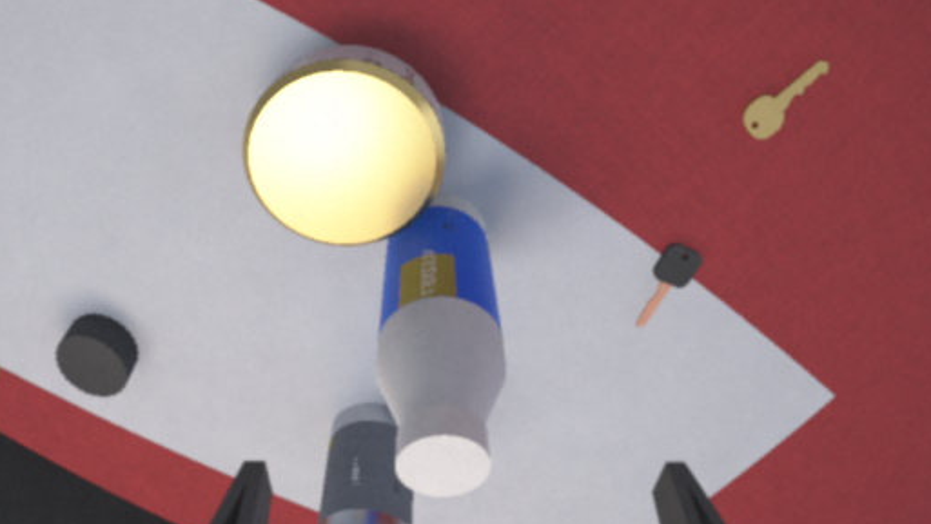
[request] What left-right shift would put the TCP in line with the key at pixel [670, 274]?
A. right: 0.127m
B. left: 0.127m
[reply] A.
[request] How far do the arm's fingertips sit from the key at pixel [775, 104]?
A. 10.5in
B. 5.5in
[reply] A.
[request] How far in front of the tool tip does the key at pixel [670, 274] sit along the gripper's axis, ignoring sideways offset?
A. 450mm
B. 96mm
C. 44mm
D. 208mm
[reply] D.
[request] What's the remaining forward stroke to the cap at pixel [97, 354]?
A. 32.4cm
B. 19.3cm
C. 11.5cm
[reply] B.
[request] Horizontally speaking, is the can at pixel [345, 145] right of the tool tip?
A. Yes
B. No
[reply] B.
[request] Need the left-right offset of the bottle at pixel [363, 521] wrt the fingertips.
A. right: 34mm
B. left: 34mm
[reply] B.
